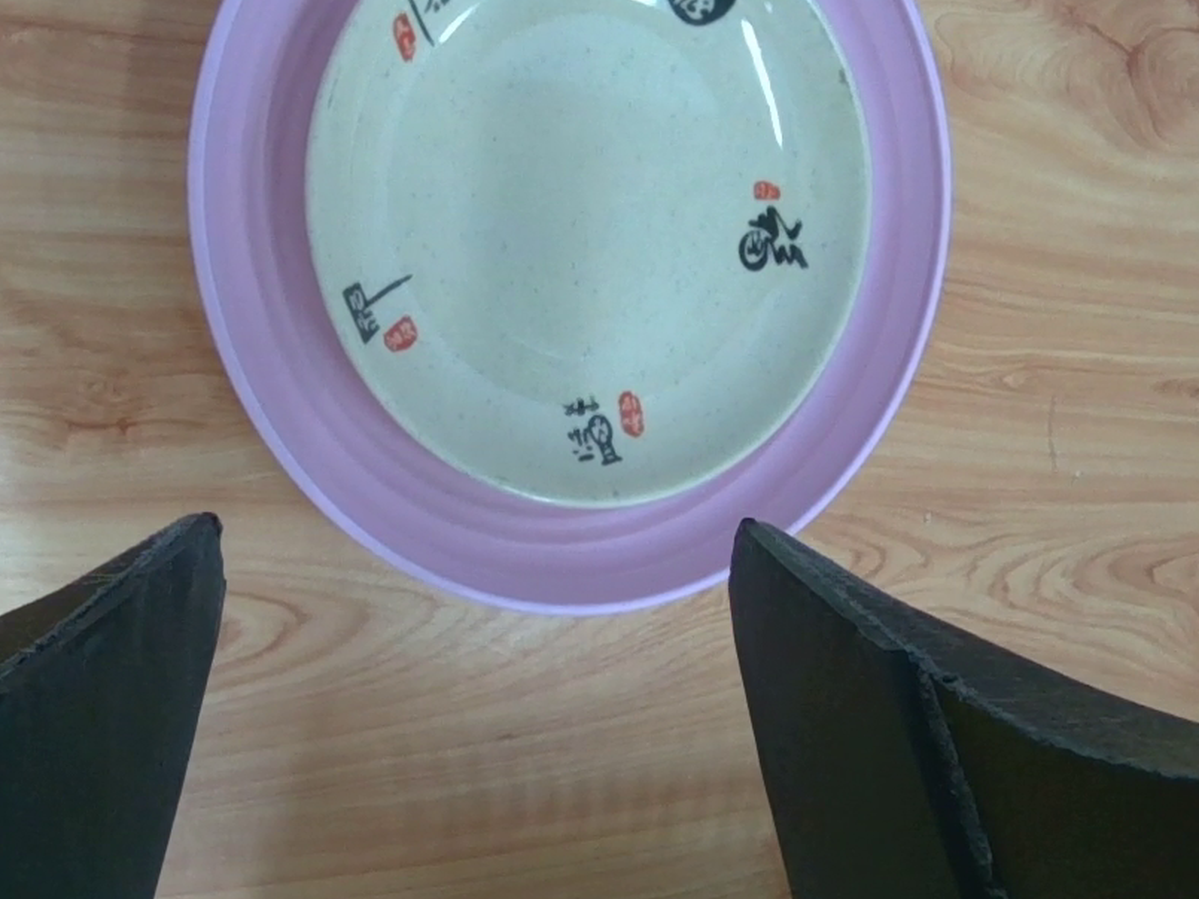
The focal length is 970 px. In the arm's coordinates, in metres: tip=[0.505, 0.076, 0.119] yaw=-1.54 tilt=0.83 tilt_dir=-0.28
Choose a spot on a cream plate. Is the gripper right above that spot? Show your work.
Cream plate: pixel (590, 171)
Where the gripper would land: (368, 473)
Offset right in the image ~ 0.059 m
Offset up in the image ~ 0.074 m
Image right, in the arm's axes = (cos(yaw), sin(yaw)) = (cos(-1.54), sin(-1.54)) = (0.031, -1.000)
Image up, in the arm's axes = (-sin(yaw), cos(yaw)) = (1.000, 0.031)
Move = offset right * image right + offset up * image up = 0.059 * (0.031, -1.000) + 0.074 * (1.000, 0.031) = (0.076, -0.057) m
Target = tip + move = (0.505, 0.076) + (0.076, -0.057) = (0.581, 0.019) m
Distance to move = sqrt(0.076**2 + (-0.057)**2) = 0.095 m
Lined up (within 0.02 m)? 0.095 >= 0.02, so no
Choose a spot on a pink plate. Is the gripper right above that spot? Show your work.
Pink plate: pixel (523, 554)
Where the gripper would land: (368, 473)
Offset right in the image ~ 0.039 m
Offset up in the image ~ -0.022 m
Image right, in the arm's axes = (cos(yaw), sin(yaw)) = (cos(-1.54), sin(-1.54)) = (0.031, -1.000)
Image up, in the arm's axes = (-sin(yaw), cos(yaw)) = (1.000, 0.031)
Move = offset right * image right + offset up * image up = 0.039 * (0.031, -1.000) + (-0.022) * (1.000, 0.031) = (-0.021, -0.040) m
Target = tip + move = (0.505, 0.076) + (-0.021, -0.040) = (0.484, 0.036) m
Distance to move = sqrt((-0.021)**2 + (-0.040)**2) = 0.045 m
Lined up (within 0.02 m)? 0.045 >= 0.02, so no
